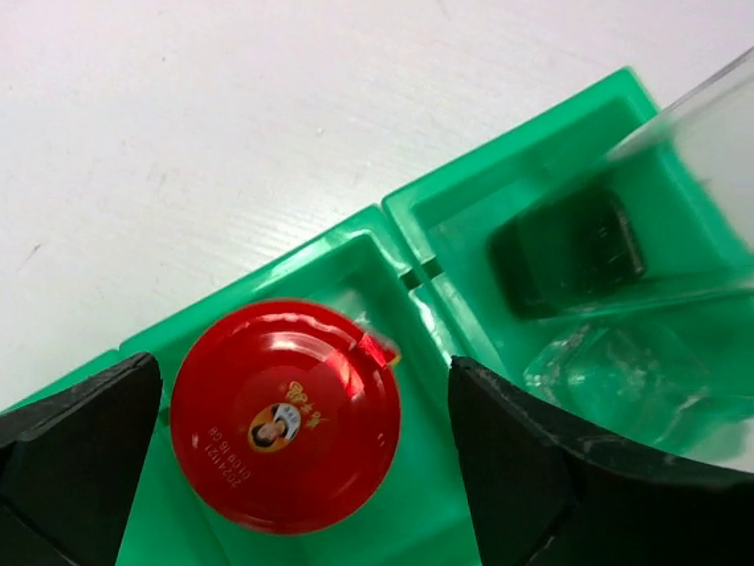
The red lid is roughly six centimetres across.
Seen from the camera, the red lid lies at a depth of fourteen centimetres.
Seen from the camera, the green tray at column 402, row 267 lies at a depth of twenty-one centimetres.
